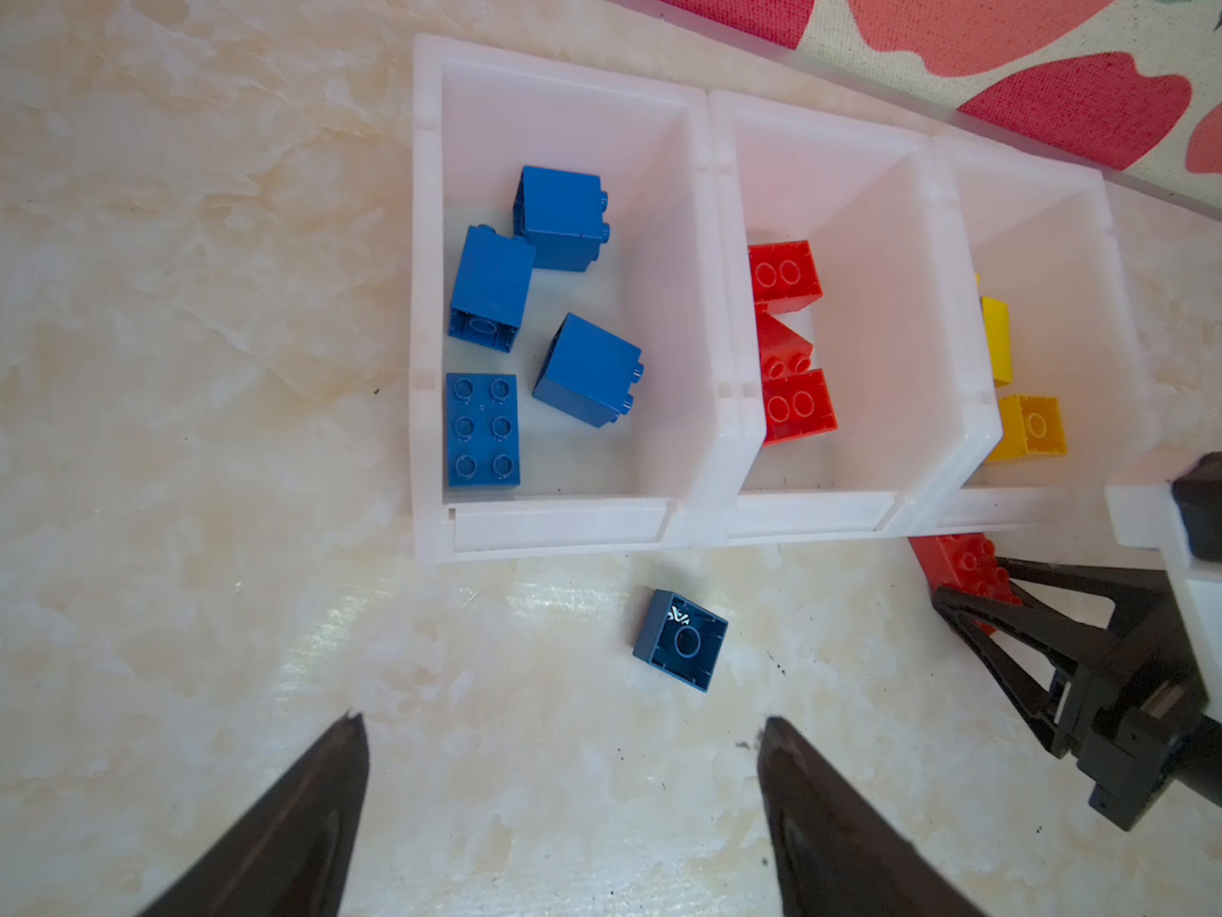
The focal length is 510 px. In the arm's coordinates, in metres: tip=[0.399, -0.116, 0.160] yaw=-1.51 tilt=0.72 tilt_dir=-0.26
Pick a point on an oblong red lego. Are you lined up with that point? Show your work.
Oblong red lego: pixel (963, 564)
Spot straight below the gripper: (478, 638)
Gap right in the image ≈ 0.257 m
Gap up in the image ≈ 0.029 m
Image right, in the arm's axes = (cos(yaw), sin(yaw)) = (cos(-1.51), sin(-1.51)) = (0.061, -0.998)
Image up, in the arm's axes = (-sin(yaw), cos(yaw)) = (0.998, 0.061)
Move = gap right * image right + gap up * image up = 0.257 * (0.061, -0.998) + 0.029 * (0.998, 0.061) = (0.045, -0.255) m
New position = tip + move = (0.399, -0.116) + (0.045, -0.255) = (0.444, -0.371) m
Distance to move = sqrt(0.045^2 + (-0.255)^2) = 0.259 m
Lined up (within 0.02 m)? 0.259 >= 0.02, so no
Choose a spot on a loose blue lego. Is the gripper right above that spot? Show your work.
Loose blue lego: pixel (682, 639)
Spot straight below the gripper: (478, 638)
Gap right in the image ≈ 0.092 m
Gap up in the image ≈ -0.002 m
Image right, in the arm's axes = (cos(yaw), sin(yaw)) = (cos(-1.51), sin(-1.51)) = (0.061, -0.998)
Image up, in the arm's axes = (-sin(yaw), cos(yaw)) = (0.998, 0.061)
Move = gap right * image right + gap up * image up = 0.092 * (0.061, -0.998) + (-0.002) * (0.998, 0.061) = (0.004, -0.092) m
New position = tip + move = (0.399, -0.116) + (0.004, -0.092) = (0.403, -0.208) m
Distance to move = sqrt(0.004^2 + (-0.092)^2) = 0.092 m
Lined up (within 0.02 m)? 0.092 >= 0.02, so no
